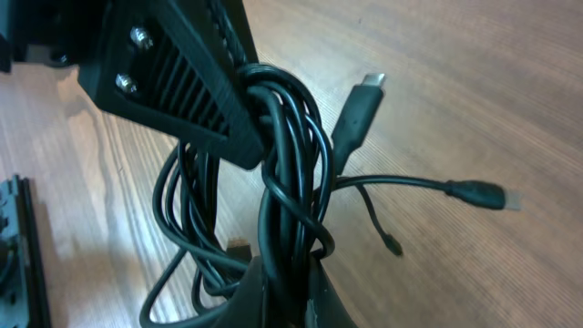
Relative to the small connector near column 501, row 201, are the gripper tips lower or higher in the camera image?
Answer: In the camera image, the gripper tips appear lower than the small connector near column 501, row 201.
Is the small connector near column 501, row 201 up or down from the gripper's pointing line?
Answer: Move down.
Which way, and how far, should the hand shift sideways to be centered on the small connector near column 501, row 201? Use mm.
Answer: Estimate: 177 mm right.
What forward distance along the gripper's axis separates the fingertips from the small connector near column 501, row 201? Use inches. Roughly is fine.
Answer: Still 5 in.
